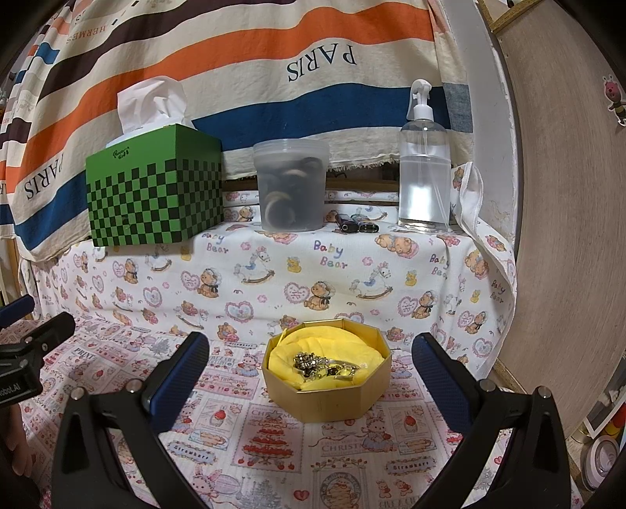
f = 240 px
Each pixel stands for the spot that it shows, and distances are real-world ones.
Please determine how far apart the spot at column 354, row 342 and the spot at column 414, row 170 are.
8.8 inches
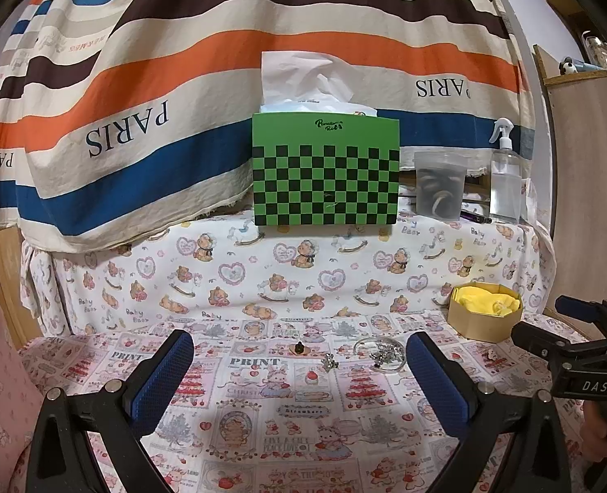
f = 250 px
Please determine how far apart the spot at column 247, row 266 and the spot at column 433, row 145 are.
15.0 inches
